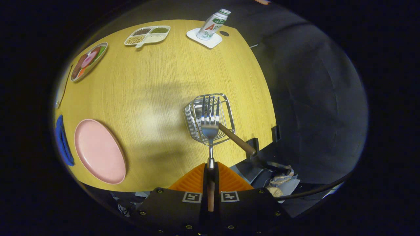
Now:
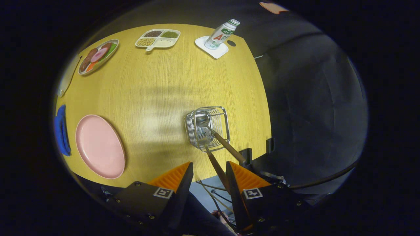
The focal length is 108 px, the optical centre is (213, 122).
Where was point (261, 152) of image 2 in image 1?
[268, 141]
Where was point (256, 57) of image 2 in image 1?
[251, 46]
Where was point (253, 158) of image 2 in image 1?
[260, 148]
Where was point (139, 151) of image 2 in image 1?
[139, 151]
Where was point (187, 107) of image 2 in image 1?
[185, 99]
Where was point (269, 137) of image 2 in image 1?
[274, 124]
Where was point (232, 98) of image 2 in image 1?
[232, 87]
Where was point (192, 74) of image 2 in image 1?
[186, 65]
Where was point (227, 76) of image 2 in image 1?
[223, 65]
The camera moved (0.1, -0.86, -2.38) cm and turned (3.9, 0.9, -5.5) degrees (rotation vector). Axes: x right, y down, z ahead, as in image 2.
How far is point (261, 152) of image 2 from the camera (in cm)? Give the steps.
In image 1: (268, 141)
Lens distortion: too large to triangulate
Estimated depth ≈ 47.9 cm
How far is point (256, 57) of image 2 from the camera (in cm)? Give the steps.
In image 1: (251, 46)
Lens distortion: too large to triangulate
Estimated depth ≈ 68.1 cm
